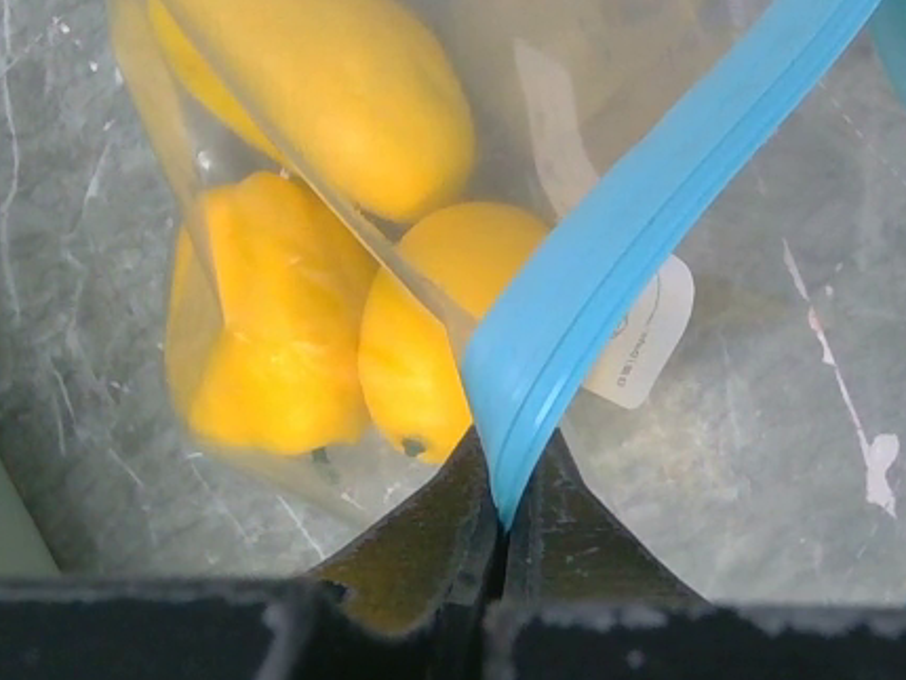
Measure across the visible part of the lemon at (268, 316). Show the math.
Actual size ≈ 8.4 cm
Edges: (261, 448), (277, 175)
Size in pixels = √((277 − 261)² + (448 − 175)²) = 273 px
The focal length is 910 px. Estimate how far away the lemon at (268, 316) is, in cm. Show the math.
Distance = focal length × actual size ÷ size in pixels = 910 × 8.4 ÷ 273 = 28.0 cm
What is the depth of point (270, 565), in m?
0.367
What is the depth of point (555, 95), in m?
0.314
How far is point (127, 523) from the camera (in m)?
0.368
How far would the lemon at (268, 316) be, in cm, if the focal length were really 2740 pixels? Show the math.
Distance = focal length × actual size ÷ size in pixels = 2740 × 8.4 ÷ 273 = 84.3 cm
